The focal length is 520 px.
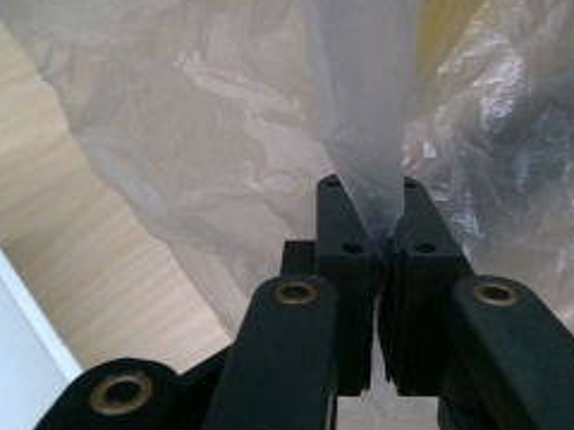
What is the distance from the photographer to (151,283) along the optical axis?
0.263 metres

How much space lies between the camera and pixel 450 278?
81 millimetres

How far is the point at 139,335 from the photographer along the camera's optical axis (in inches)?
9.74

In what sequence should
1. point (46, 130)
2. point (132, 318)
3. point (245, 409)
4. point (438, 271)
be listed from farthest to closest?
1. point (46, 130)
2. point (132, 318)
3. point (438, 271)
4. point (245, 409)

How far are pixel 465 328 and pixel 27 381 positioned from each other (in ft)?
0.737

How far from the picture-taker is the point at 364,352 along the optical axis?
0.086 meters

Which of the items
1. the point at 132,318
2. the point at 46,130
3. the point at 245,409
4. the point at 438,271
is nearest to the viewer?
the point at 245,409

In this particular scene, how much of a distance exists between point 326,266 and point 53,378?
0.651 ft

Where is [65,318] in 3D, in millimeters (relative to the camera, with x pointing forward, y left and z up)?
(254, 104, -49)

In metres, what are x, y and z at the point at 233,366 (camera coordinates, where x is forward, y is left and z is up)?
(0.062, 0.006, -0.018)

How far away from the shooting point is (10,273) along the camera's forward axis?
176mm

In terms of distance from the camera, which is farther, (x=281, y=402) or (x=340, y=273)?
(x=340, y=273)

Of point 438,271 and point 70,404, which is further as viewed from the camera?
point 438,271

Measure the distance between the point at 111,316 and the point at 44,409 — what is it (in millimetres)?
47

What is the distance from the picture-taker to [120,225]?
0.284m

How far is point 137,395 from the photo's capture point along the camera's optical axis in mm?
65

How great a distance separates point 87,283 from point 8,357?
0.046 metres

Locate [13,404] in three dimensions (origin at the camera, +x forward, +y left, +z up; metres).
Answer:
(0.231, 0.116, -0.081)

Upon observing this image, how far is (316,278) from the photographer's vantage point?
0.080 meters

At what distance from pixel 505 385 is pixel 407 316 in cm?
2.7

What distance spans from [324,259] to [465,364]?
0.088ft

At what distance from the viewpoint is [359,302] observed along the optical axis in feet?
0.274

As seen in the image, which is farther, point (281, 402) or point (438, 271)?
point (438, 271)
